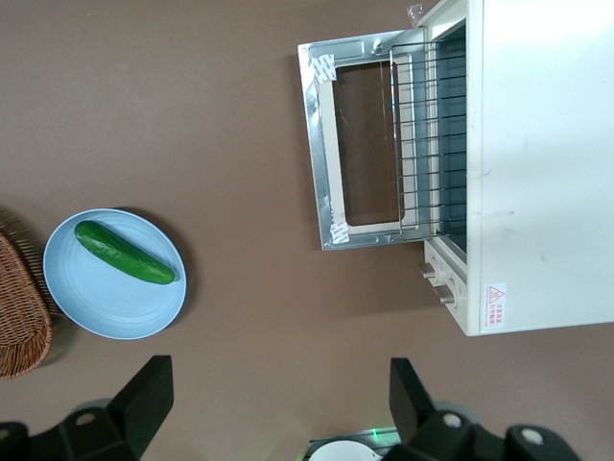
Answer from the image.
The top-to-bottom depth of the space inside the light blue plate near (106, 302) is 20mm.
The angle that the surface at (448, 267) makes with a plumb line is 5°.
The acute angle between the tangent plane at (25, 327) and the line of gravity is 82°.
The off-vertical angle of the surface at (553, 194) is 89°.
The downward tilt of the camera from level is 73°.
